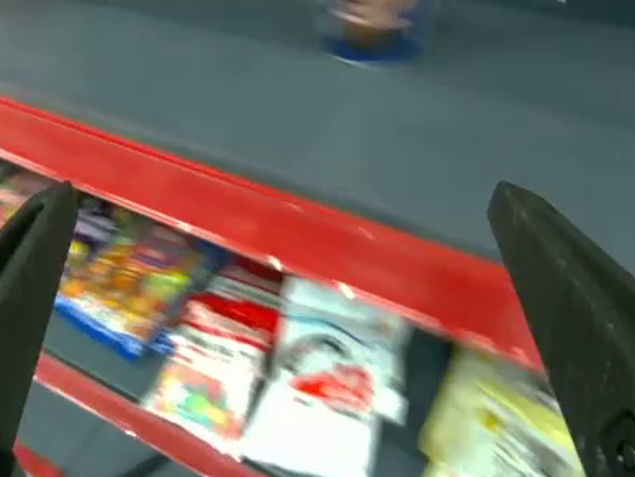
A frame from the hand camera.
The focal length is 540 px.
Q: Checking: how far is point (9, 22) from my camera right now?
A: 413 mm.
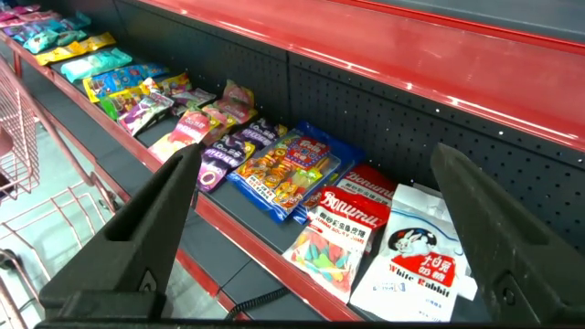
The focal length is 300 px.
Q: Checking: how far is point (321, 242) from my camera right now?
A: 506 mm.
